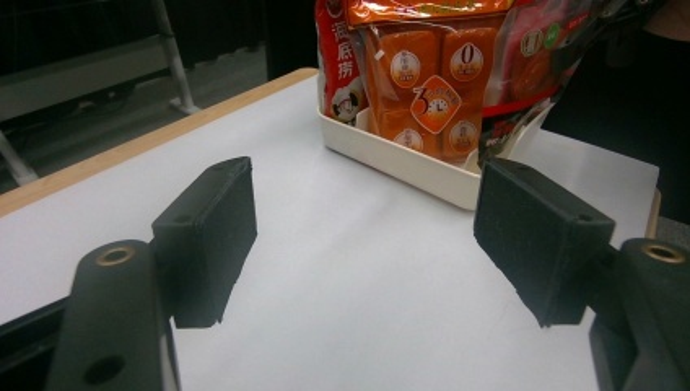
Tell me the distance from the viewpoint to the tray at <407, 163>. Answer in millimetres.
In this image, the depth of the tray at <407, 163> is roughly 368 millimetres.
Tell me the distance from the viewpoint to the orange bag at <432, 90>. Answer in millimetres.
In this image, the depth of the orange bag at <432, 90> is roughly 376 millimetres.
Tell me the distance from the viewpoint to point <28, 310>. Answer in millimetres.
In this image, the depth of point <28, 310> is roughly 273 millimetres.
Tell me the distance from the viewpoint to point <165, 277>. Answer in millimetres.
In this image, the depth of point <165, 277> is roughly 75 millimetres.
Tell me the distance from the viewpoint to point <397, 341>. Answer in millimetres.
In this image, the depth of point <397, 341> is roughly 260 millimetres.
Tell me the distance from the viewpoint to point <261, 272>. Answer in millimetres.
In this image, the depth of point <261, 272> is roughly 305 millimetres.
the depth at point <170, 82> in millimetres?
From where the picture was taken, point <170, 82> is about 2148 millimetres away.
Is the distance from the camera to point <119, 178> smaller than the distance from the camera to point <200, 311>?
No.
